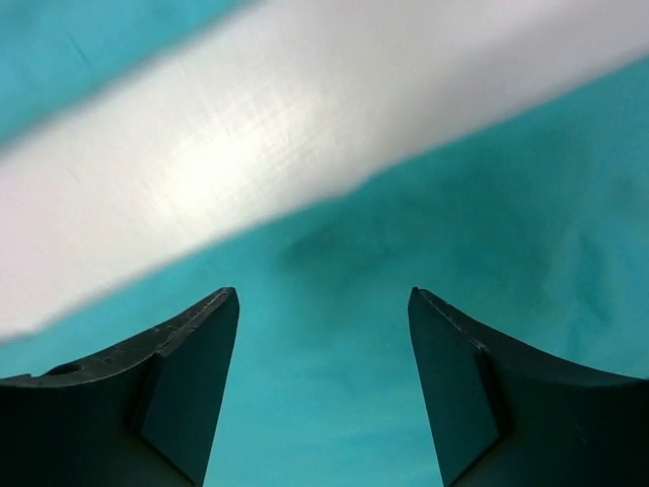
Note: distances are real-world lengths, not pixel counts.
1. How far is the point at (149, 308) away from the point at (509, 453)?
My estimate is 17.8 cm.
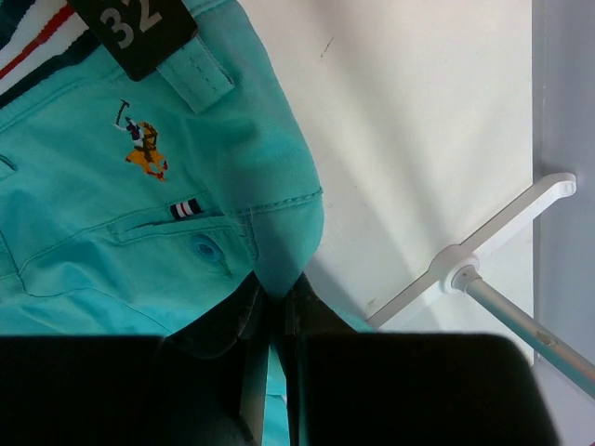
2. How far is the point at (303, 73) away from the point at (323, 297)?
My estimate is 23.3 cm.
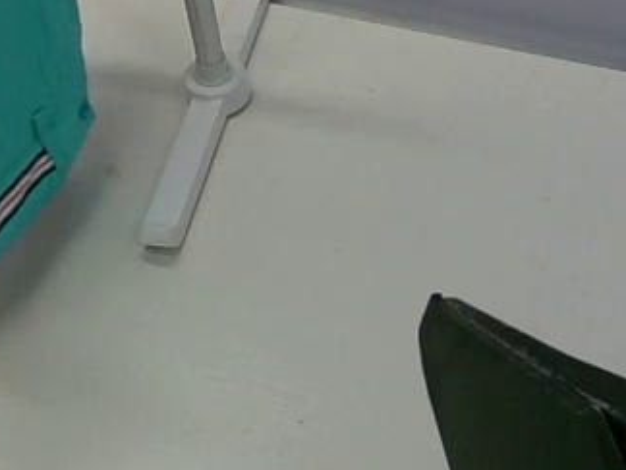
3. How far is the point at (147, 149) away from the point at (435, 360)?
My estimate is 54.5 cm.
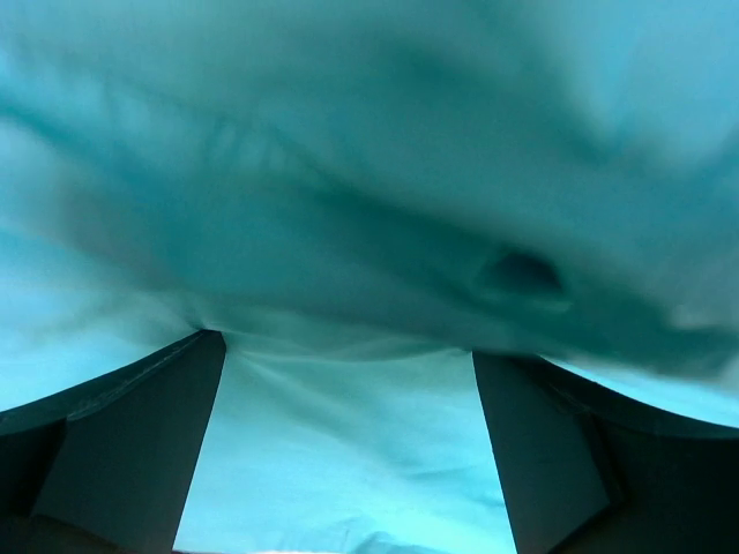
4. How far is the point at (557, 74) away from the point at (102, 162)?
My estimate is 10.0 cm.
